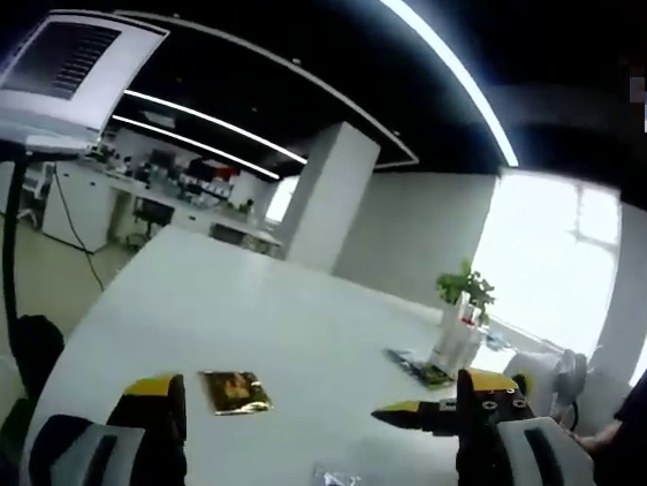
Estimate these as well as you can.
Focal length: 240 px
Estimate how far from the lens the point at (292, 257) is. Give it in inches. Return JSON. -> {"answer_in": 123.2}
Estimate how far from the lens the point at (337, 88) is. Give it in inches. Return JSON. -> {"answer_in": 98.1}
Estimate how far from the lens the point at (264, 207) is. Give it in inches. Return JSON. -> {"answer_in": 215.2}
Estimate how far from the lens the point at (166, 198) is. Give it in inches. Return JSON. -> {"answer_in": 88.5}
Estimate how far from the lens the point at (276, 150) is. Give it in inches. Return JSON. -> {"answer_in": 187.3}
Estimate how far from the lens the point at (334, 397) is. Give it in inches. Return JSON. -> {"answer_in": 9.7}
